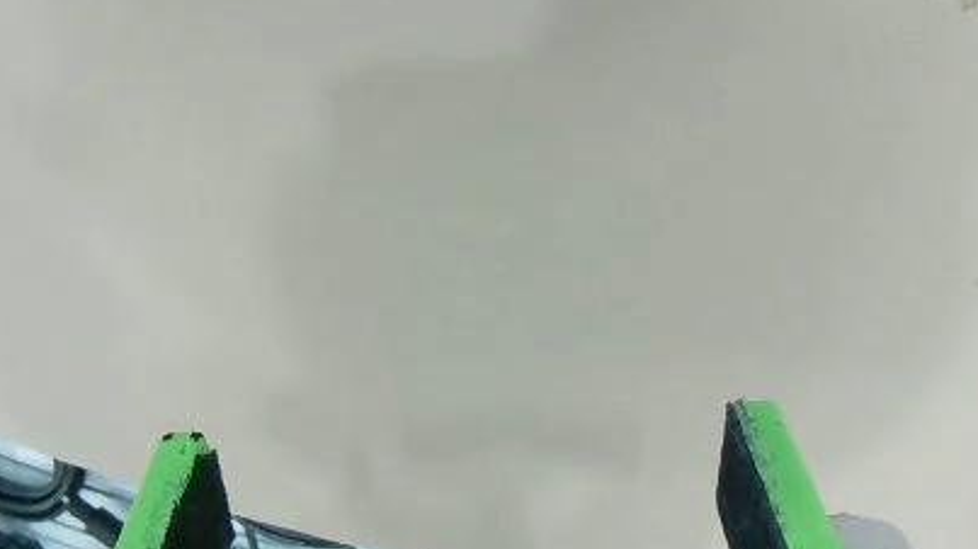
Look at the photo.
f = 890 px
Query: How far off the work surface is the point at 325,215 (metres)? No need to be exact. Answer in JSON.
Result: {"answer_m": 0.00}
